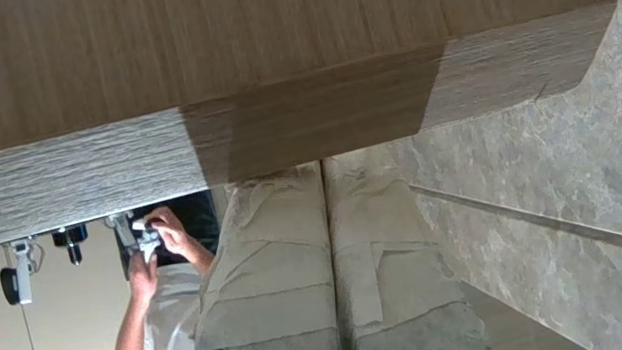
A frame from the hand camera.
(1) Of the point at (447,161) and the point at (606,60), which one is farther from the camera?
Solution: point at (447,161)
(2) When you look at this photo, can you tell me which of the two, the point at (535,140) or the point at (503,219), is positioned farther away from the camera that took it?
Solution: point at (503,219)
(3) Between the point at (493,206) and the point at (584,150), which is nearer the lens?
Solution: point at (584,150)
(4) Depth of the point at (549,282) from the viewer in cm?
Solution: 27.5
